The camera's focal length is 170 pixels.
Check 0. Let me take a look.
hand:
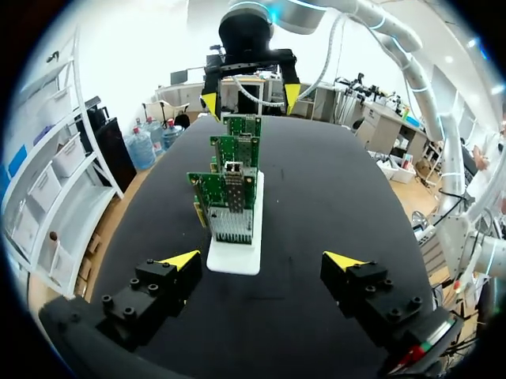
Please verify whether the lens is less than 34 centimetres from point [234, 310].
Yes.
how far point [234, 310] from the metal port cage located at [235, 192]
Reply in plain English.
roughly 16.5 centimetres
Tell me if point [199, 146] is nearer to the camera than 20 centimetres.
No.
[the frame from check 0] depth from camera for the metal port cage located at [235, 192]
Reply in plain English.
That's 14.8 centimetres.
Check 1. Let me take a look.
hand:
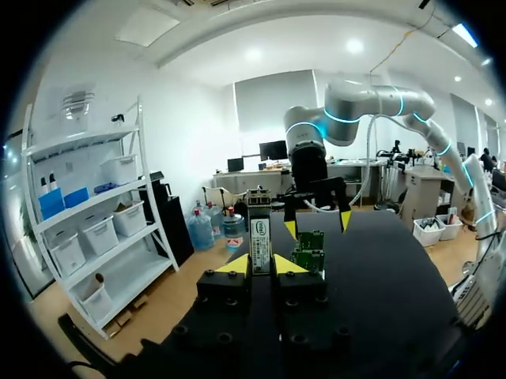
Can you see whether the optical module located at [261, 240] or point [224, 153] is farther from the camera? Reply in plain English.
Looks like point [224, 153].
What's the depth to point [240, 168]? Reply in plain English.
Approximately 293.7 centimetres.
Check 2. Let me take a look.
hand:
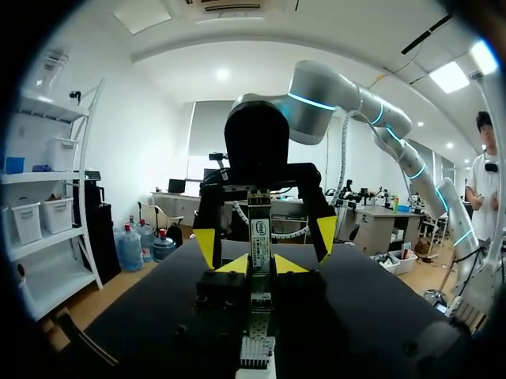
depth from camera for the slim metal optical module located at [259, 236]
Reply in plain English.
10.4 centimetres.
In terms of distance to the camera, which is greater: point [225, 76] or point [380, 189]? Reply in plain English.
The more distant is point [380, 189].
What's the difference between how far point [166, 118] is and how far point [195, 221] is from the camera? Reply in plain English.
by 231.4 centimetres
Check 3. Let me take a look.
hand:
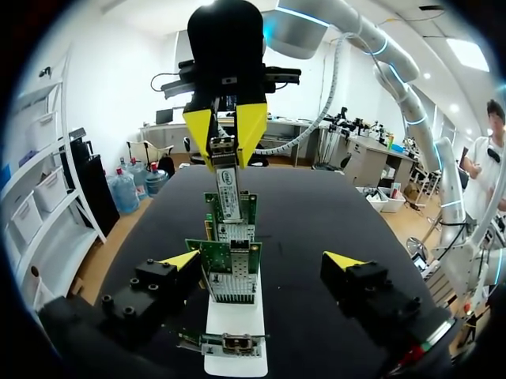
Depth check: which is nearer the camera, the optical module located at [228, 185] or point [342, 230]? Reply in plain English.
The optical module located at [228, 185] is closer to the camera.
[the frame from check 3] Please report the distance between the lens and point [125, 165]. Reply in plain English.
That's 148.8 centimetres.
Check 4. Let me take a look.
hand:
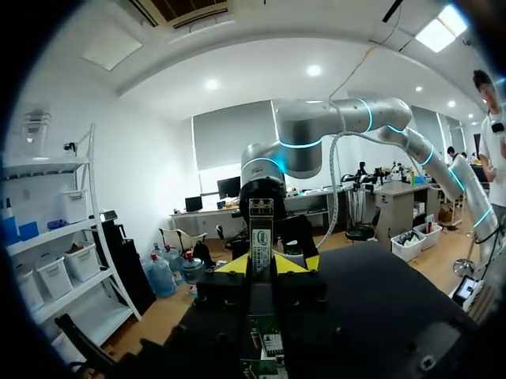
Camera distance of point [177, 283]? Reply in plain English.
156.1 centimetres from the camera.
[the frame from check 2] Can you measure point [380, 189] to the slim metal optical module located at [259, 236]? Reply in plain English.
Straight line: 321.9 centimetres.
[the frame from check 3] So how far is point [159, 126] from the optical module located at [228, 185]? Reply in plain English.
Roughly 258.0 centimetres in a straight line.
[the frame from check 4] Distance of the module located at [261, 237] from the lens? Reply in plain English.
Depth: 10.2 centimetres.
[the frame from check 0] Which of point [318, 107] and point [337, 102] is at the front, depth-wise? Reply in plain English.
Point [337, 102] is in front.
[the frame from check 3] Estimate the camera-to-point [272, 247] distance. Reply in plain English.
The camera is 31.7 centimetres from point [272, 247].
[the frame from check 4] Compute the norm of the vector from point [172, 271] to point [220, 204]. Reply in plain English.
roughly 128.2 centimetres
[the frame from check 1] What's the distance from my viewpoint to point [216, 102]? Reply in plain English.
Maybe 292.9 centimetres.
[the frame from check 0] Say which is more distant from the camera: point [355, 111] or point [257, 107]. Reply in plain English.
It would be point [257, 107].
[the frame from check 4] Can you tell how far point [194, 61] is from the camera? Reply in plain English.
It's about 135.0 centimetres away.
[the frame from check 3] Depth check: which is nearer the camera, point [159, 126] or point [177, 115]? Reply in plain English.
Point [159, 126] sits closer.
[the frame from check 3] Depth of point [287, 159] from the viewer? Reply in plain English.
Roughly 300.7 centimetres.
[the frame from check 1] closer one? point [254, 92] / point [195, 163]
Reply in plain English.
The closer one is point [195, 163].
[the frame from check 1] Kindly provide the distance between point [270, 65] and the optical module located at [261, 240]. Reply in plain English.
~311.1 centimetres
